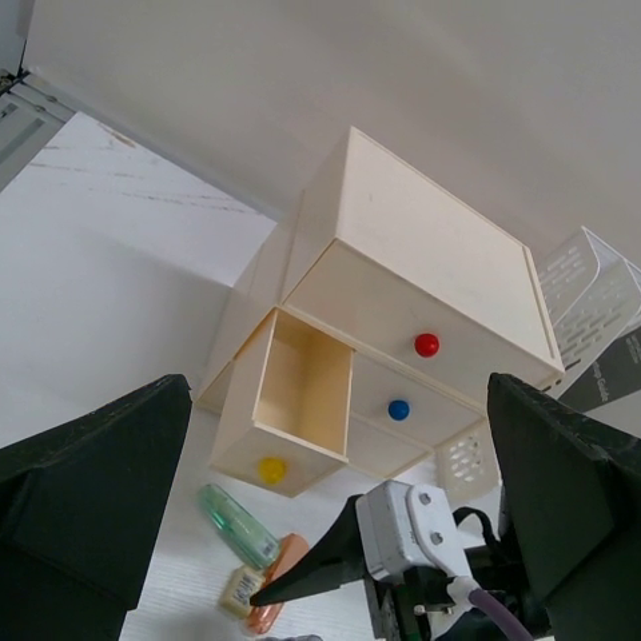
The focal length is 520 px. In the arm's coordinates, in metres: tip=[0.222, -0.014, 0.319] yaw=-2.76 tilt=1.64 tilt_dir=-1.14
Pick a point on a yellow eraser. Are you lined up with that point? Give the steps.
Yellow eraser: pixel (246, 581)
Where the gripper would land, going straight down: (70, 630)
Offset right in the image ≈ 0.113 m
Offset up in the image ≈ 0.047 m
Image right, in the arm's axes = (cos(yaw), sin(yaw)) = (cos(-2.76), sin(-2.76)) = (-0.928, -0.372)
Image up, in the arm's axes = (-sin(yaw), cos(yaw)) = (0.372, -0.928)
Move = offset right * image right + offset up * image up = 0.113 * (-0.928, -0.372) + 0.047 * (0.372, -0.928) = (-0.087, -0.086) m
Goal = tip + move = (0.222, -0.014) + (-0.087, -0.086) = (0.135, -0.100) m
Distance to move = sqrt((-0.087)^2 + (-0.086)^2) = 0.122 m
Lined up (within 0.02 m)? 0.122 >= 0.02, so no
